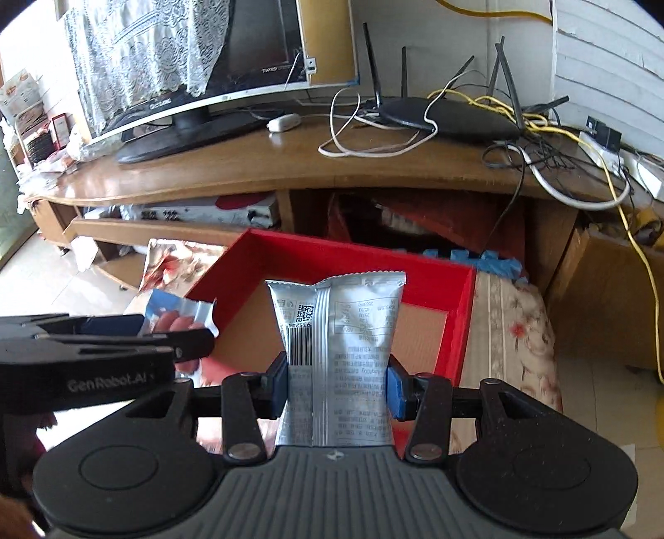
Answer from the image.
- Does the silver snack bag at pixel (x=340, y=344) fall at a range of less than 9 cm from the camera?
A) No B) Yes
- A)
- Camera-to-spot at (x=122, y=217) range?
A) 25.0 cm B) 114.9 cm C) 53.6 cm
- C)
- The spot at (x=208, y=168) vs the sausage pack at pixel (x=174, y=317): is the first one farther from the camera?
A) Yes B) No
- A)
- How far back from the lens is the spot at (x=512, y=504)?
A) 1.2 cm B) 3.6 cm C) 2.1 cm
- B)
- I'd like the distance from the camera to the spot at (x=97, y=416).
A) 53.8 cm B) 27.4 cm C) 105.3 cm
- B)
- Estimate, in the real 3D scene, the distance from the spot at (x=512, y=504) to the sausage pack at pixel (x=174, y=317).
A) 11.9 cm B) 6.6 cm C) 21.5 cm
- C)
